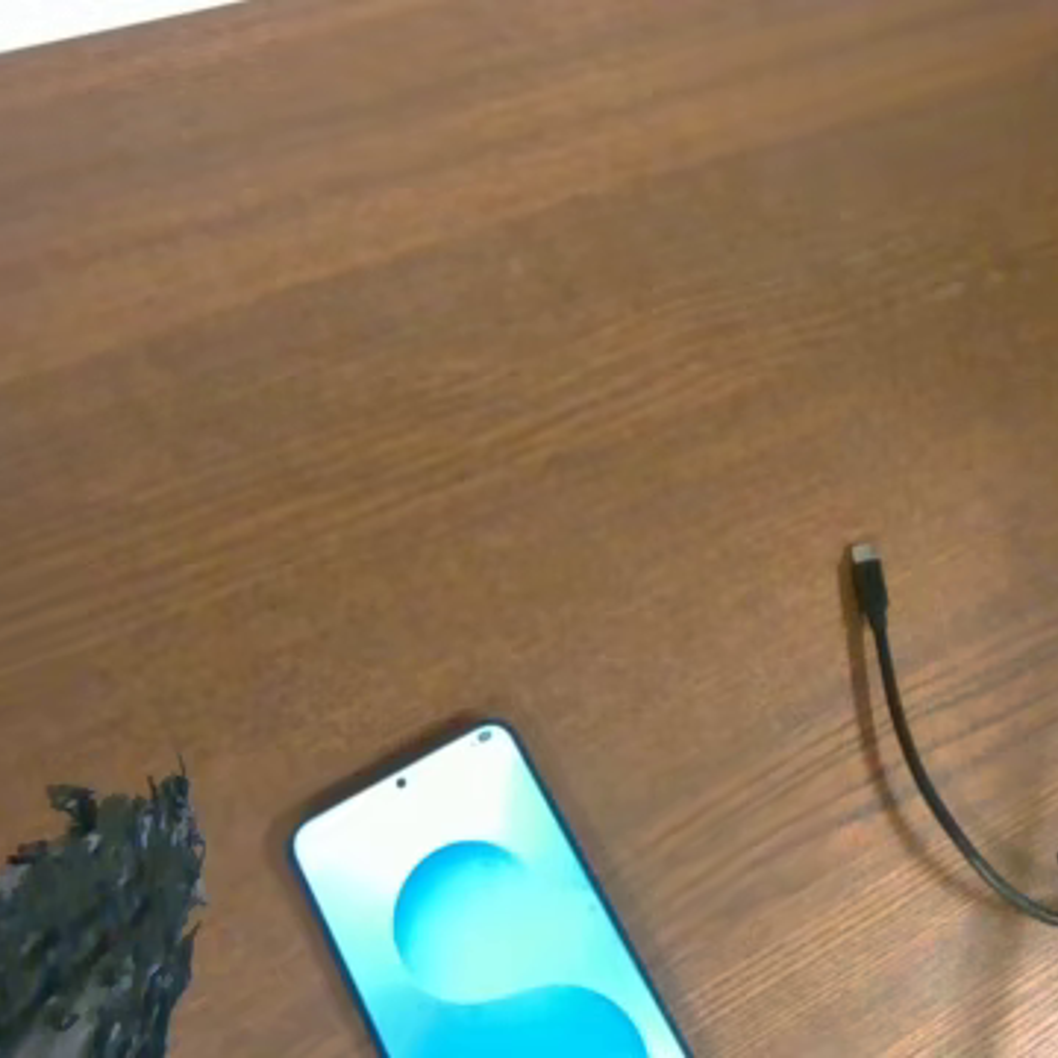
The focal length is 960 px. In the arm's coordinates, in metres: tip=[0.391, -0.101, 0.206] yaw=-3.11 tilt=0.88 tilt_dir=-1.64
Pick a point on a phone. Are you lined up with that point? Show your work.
Phone: at (492, 968)
Where the gripper would land, going straight down: (559, 920)
Gap right in the picture ≈ -0.019 m
Gap up in the picture ≈ -0.013 m
Picture right, in the arm's axes = (cos(yaw), sin(yaw)) = (cos(-3.11), sin(-3.11)) = (-1.000, -0.032)
Picture up, in the arm's axes = (-sin(yaw), cos(yaw)) = (0.032, -1.000)
Move = gap right × picture right + gap up × picture up = -0.019 × (-1.000, -0.032) + (-0.013) × (0.032, -1.000) = (0.019, 0.014) m
Target = tip + move = (0.391, -0.101) + (0.019, 0.014) = (0.410, -0.087) m
Length of the move = √(0.019² + 0.014²) = 0.024 m
Lined up (within 0.02 m)? 0.024 ≥ 0.02, so no
